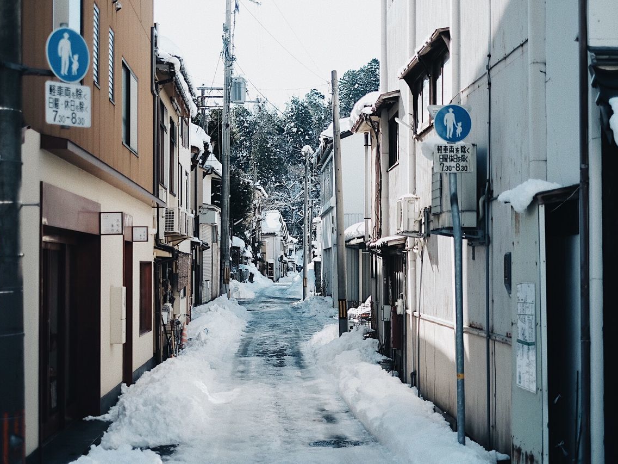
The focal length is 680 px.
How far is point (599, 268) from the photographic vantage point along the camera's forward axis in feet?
20.5

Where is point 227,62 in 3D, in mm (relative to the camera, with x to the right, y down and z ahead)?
(-4019, -8331, 33578)

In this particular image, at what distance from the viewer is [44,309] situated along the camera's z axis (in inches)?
352

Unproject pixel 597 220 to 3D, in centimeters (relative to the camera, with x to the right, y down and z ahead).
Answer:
(261, -11, 621)

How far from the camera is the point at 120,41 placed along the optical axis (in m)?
12.2

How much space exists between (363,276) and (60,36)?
76.0 feet

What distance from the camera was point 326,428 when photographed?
34.9 feet

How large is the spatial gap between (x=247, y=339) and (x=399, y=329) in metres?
9.40

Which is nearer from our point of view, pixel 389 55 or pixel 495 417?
pixel 495 417

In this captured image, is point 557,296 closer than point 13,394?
No

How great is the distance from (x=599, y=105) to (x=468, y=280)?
4046mm

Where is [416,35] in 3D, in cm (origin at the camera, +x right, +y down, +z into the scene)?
(212, -389, 1355)

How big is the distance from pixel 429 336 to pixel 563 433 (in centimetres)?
499

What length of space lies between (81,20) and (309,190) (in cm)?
5000

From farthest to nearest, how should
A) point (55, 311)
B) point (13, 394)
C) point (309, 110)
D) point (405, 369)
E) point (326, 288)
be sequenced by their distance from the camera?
point (309, 110) → point (326, 288) → point (405, 369) → point (55, 311) → point (13, 394)

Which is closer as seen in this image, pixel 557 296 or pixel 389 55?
pixel 557 296

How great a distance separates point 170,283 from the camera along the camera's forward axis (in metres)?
19.5

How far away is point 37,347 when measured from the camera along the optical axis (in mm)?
7833

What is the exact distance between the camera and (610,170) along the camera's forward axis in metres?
6.23

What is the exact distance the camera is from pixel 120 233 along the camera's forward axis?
1072 cm

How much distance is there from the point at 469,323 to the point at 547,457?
305 centimetres

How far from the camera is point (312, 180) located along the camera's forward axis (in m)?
68.1

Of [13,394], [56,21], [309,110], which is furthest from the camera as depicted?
[309,110]
